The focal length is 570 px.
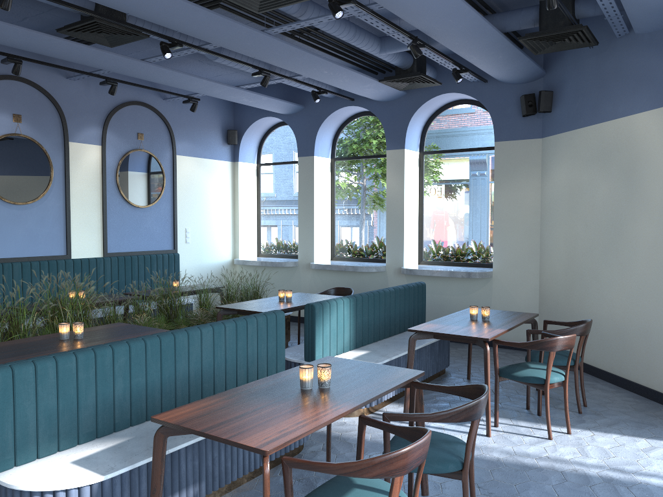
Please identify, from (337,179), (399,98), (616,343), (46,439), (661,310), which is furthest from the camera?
(337,179)

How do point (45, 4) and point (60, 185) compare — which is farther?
point (60, 185)

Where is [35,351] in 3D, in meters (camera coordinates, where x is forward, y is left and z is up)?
(3.92, 2.02, -0.70)

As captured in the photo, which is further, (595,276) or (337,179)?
(337,179)

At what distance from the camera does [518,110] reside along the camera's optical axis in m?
7.26

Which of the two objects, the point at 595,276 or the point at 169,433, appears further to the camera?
the point at 595,276

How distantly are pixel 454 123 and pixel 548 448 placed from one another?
5229 millimetres

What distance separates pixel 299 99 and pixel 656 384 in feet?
20.9

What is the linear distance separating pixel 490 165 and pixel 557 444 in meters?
4.59

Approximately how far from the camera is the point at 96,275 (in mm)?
7789

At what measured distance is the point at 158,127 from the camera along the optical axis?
341 inches

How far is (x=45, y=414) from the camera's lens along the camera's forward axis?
2896 mm

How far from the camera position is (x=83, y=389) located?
307 centimetres

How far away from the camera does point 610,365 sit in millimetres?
5880

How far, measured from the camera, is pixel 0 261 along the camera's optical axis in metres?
6.78

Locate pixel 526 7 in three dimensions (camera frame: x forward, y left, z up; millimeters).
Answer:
(5660, -1924, 2378)

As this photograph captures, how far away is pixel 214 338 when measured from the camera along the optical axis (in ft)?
12.7

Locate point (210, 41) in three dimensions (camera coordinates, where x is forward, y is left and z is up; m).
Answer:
(5.56, 1.17, 2.01)

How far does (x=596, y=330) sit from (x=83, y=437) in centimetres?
514

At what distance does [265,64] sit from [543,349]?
4960 millimetres

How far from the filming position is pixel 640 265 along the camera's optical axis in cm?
546

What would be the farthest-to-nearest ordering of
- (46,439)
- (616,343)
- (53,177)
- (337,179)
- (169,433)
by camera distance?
(337,179) > (53,177) > (616,343) > (46,439) > (169,433)

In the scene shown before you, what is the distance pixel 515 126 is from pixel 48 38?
540 cm
